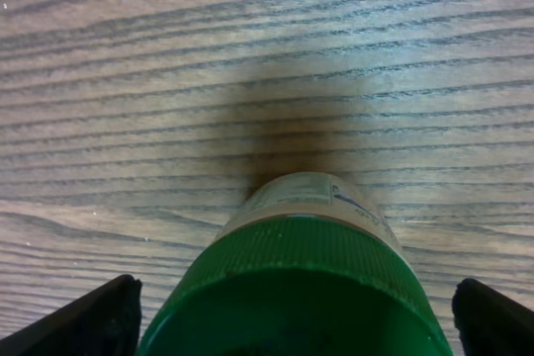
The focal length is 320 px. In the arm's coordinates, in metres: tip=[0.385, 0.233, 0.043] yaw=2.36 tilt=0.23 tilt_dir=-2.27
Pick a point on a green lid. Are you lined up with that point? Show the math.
Green lid: pixel (299, 287)
Going straight down, the gripper lands at: (307, 233)
Error right in the picture ≈ 0.000 m
Error up in the picture ≈ 0.024 m (as if seen from straight overhead; perspective puts the point's pixel below the landing spot)
Picture right, in the arm's axes = (cos(yaw), sin(yaw)) = (cos(2.36), sin(2.36)) = (-0.710, 0.704)
Picture up, in the arm's axes = (-sin(yaw), cos(yaw)) = (-0.704, -0.710)
Move = error right × picture right + error up × picture up = 0.000 × (-0.710, 0.704) + 0.024 × (-0.704, -0.710) = (-0.017, -0.017) m
Target = tip + move = (0.385, 0.233) + (-0.017, -0.017) = (0.368, 0.216) m
Length of the move = √((-0.017)² + (-0.017)²) = 0.024 m
Lined up (within 0.02 m)? 0.024 ≥ 0.02, so no
